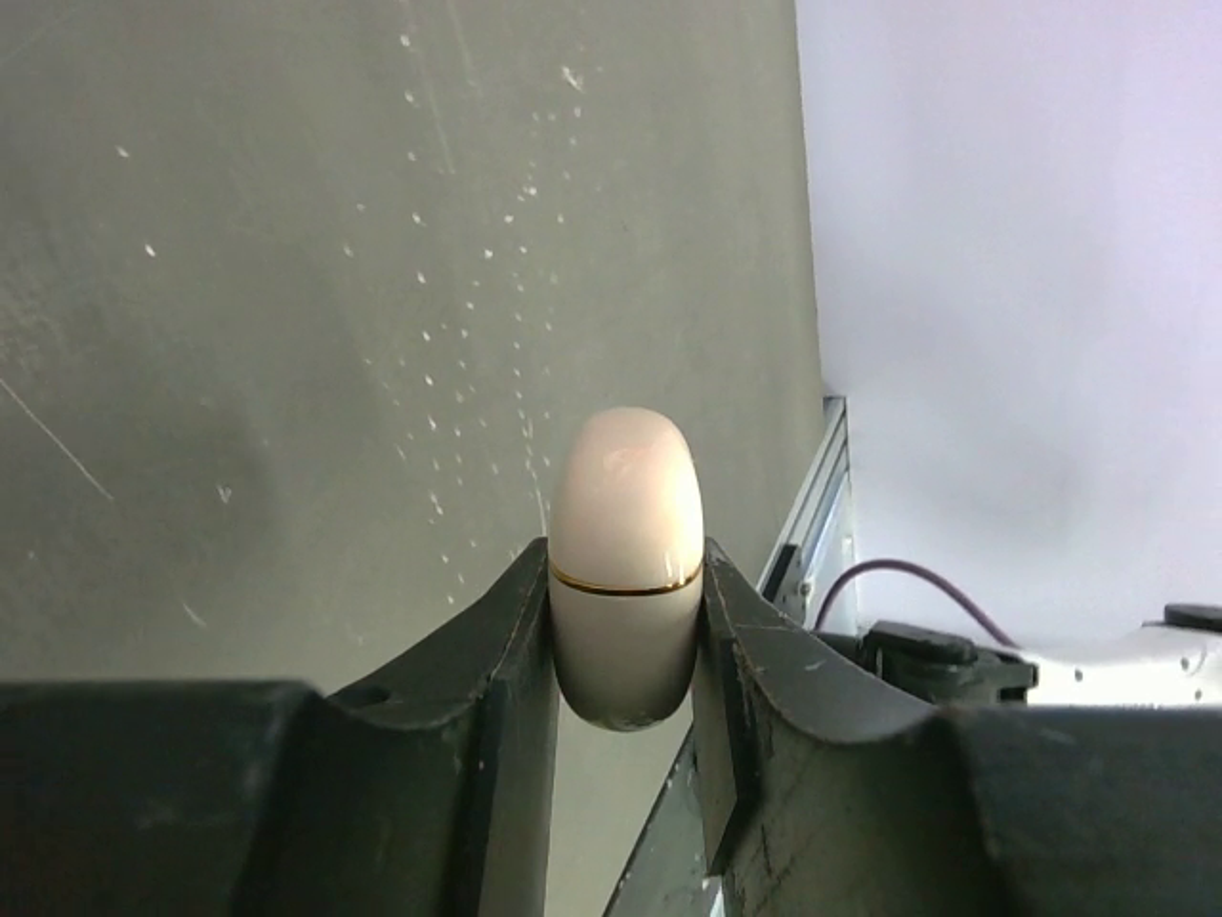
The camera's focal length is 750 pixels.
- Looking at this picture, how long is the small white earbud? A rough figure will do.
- roughly 5 cm
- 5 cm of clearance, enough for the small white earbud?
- yes
